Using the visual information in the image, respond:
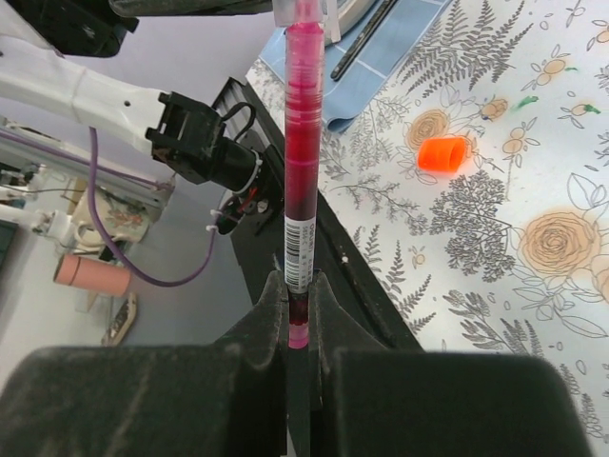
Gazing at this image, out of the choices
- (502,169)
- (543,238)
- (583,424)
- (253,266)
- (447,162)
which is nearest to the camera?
(583,424)

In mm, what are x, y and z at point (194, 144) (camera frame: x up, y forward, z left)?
(101, 428, 127)

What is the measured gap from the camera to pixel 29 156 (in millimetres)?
669

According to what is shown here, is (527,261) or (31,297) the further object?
(31,297)

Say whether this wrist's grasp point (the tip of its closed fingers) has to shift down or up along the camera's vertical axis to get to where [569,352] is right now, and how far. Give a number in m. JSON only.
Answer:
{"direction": "down", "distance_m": 0.045}

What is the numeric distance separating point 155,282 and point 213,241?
0.132 meters

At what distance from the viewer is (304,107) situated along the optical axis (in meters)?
0.096

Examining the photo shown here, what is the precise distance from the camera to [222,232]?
54.8 cm

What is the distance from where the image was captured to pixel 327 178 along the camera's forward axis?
1.322 ft

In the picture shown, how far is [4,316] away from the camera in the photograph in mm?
2181

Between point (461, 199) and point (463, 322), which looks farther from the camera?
point (461, 199)

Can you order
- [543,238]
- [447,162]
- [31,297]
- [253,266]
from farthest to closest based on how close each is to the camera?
[31,297] → [253,266] → [447,162] → [543,238]

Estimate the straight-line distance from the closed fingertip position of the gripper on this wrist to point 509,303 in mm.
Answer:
150

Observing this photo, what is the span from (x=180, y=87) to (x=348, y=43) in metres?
0.395

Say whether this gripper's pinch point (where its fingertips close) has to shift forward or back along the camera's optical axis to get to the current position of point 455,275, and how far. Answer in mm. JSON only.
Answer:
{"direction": "forward", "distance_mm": 109}

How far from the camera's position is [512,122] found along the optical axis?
0.868 ft

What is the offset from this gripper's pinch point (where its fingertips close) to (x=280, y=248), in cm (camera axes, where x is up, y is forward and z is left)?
(0.1, 27.6, 2.7)

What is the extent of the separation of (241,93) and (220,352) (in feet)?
2.343

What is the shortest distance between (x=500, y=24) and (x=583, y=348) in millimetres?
254

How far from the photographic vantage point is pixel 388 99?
1.219 feet

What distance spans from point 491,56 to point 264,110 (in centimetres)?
36.0

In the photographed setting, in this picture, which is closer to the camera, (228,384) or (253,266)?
(228,384)

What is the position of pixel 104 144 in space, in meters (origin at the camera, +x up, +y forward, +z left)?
(0.172, 0.722, 0.391)

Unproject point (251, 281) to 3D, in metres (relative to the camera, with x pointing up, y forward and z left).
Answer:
(-0.058, 0.446, 0.063)

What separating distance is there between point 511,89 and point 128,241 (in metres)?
0.808

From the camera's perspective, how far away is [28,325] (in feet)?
7.309

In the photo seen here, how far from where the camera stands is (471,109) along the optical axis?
0.966 feet
